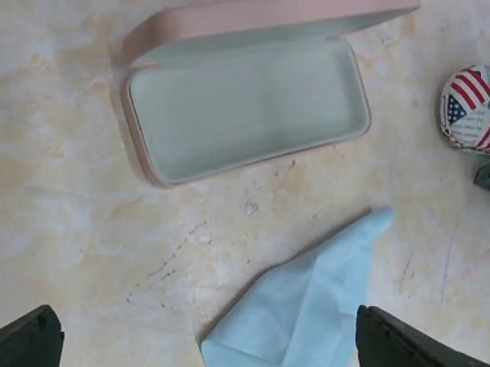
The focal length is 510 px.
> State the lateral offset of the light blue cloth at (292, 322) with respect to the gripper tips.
2.0 inches to the right
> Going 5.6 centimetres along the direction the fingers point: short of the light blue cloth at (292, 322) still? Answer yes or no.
yes
